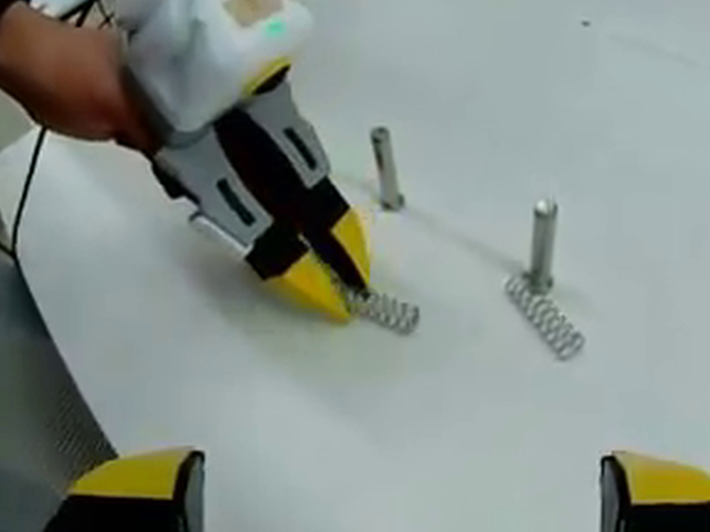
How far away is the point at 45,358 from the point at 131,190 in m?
0.163

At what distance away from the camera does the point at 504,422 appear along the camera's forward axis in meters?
0.229

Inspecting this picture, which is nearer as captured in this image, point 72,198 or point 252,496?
point 252,496

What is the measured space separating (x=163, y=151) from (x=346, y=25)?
0.431m

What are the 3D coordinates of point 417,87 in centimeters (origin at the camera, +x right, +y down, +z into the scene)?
(5.5, -15.9, 44.5)

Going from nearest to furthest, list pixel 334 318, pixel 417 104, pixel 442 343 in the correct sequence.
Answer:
pixel 442 343 → pixel 334 318 → pixel 417 104

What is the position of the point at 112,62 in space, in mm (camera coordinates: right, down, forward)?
(-119, -96, 219)

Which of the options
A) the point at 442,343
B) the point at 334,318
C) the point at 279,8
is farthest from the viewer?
the point at 334,318

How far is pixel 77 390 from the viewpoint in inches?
11.53

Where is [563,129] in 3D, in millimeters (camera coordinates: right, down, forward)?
(159, -104, 369)

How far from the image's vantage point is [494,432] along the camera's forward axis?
0.744 ft

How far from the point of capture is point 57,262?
14.68 inches

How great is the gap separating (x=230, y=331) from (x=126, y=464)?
0.201 m

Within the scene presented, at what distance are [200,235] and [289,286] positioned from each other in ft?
0.423

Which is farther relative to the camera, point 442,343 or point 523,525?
point 442,343

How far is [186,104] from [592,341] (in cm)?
22.2

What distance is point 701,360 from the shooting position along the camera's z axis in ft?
0.728

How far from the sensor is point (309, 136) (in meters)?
0.271

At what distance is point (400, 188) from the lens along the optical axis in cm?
35.3

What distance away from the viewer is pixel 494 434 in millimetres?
225

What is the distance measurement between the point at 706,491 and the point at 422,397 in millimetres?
176

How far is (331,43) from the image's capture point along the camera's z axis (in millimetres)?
546

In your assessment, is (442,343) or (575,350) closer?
(575,350)
